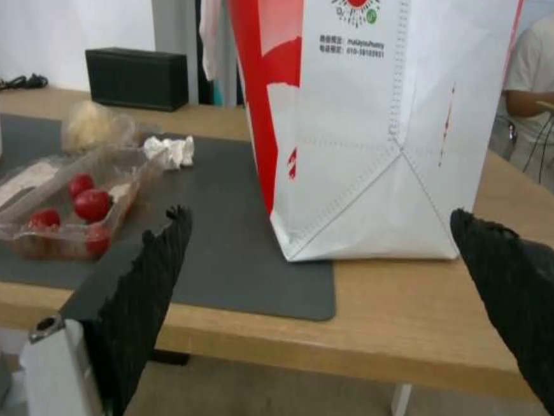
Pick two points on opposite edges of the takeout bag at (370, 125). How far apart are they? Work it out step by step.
True size ≈ 24.5 cm
Edges: (250, 125), (491, 125)
Size in the image = 491 - 250 = 241 px
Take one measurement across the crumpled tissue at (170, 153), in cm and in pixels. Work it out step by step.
True size ≈ 7.1 cm
Edges: (144, 153), (193, 153)
Size in the image = 193 - 144 = 49 px
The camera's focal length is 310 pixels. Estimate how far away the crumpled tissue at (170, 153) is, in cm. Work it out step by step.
Depth = focal length * true size / size in the image = 310 * 7.1 / 49 = 44.9 cm
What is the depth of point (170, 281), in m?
0.102
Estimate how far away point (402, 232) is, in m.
0.323
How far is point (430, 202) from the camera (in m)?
0.317
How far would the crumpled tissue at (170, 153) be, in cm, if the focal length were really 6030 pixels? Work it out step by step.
Depth = focal length * true size / size in the image = 6030 * 7.1 / 49 = 873.7 cm
